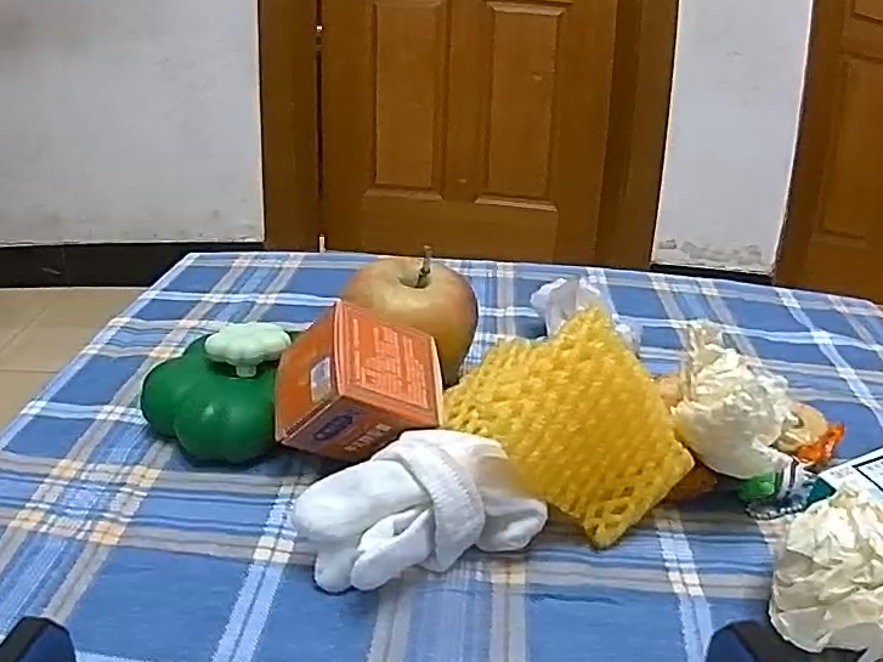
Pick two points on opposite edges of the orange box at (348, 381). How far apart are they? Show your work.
Physical size ≈ 6.4 cm
Edges: (278, 371), (440, 394)
Size in pixels = sqrt((440 - 278)^2 + (394 - 371)^2) = 164 px
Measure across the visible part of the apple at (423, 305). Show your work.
Physical size ≈ 6.2 cm
Edges: (371, 262), (470, 344)
Size in pixels = sqrt((470 - 371)^2 + (344 - 262)^2) = 129 px
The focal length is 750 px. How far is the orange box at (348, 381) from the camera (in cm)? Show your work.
Distance = focal length * physical size / size in pixels = 750 * 6.4 / 164 = 29.3 cm
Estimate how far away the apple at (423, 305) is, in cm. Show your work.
Distance = focal length * physical size / size in pixels = 750 * 6.2 / 129 = 36.0 cm
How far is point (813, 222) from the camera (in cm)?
190.9
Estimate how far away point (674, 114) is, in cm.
160.9
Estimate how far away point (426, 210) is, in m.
2.04
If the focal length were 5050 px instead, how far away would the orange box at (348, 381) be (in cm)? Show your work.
Distance = focal length * physical size / size in pixels = 5050 * 6.4 / 164 = 197.1 cm
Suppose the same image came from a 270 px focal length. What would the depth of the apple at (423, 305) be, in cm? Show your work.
Distance = focal length * physical size / size in pixels = 270 * 6.2 / 129 = 13.0 cm
